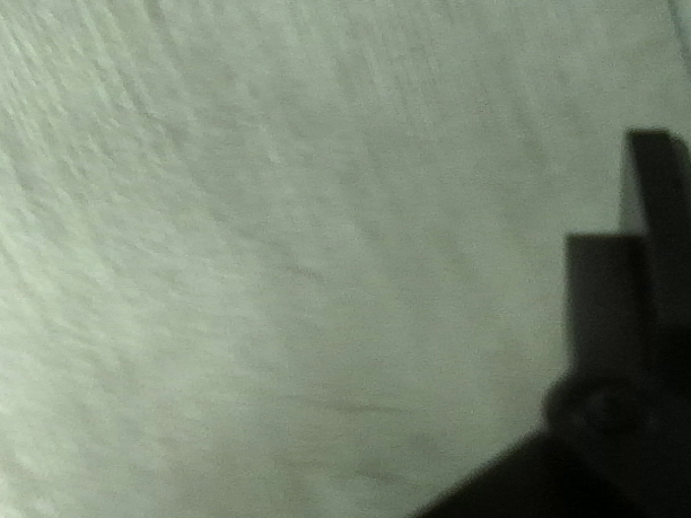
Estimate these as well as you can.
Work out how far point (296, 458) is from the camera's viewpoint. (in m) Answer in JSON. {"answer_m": 0.427}
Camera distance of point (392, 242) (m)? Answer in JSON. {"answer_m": 0.395}
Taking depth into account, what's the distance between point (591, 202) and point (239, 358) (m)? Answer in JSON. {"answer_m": 0.125}
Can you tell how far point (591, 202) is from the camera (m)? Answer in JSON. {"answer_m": 0.388}
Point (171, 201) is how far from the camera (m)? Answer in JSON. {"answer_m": 0.390}
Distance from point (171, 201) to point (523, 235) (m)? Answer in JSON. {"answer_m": 0.111}
